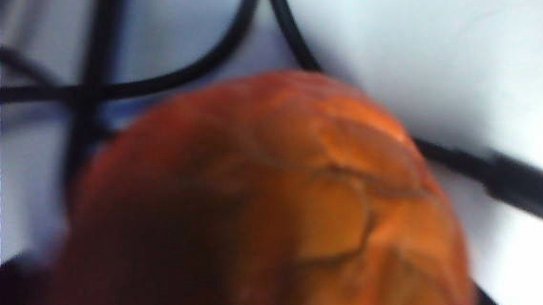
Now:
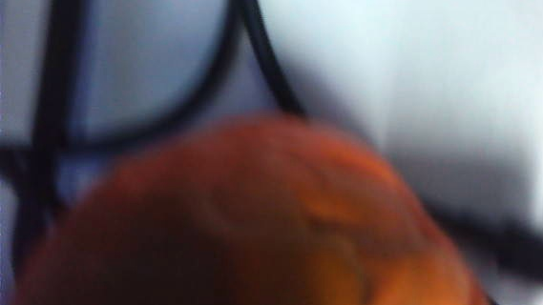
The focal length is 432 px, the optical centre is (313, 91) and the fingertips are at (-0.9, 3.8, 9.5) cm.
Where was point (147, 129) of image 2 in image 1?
[178, 80]
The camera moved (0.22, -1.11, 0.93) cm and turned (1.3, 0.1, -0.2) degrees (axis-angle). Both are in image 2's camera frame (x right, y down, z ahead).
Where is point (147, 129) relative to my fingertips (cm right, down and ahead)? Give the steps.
Match in image 1: (178, 80)
Lens distortion: small
With the camera's turn undone = (178, 80) rotated by (-1.3, -0.1, 0.2) degrees = (177, 89)
Parallax in y = 89 − 129 = -40 px
Pixels from centre = 89 − 91 = -2 px
Depth = (focal length × move down − pixels from centre × move ahead) / parallax = (432 × (-1.11) − (-2) × 0.93) / (-40) = (-479.52 − (-1.86)) / (-40) = -477.66 / (-40) = 11.9 cm
Right of the camera = (x − centre x) × depth / focal length = (147 − 313) × 11.9 / 432 = -4.6 cm
Down from the camera = (y − centre y) × depth / focal length = (129 − 91) × 11.9 / 432 = 1.0 cm
From the fingertips = (right, down, depth) − fingertips = (-4.6, 1.0, 11.9) − (-0.9, 3.8, 9.5) = (-3.7, -2.8, 2.4) cm
Would closing now pinch that exact spot? no
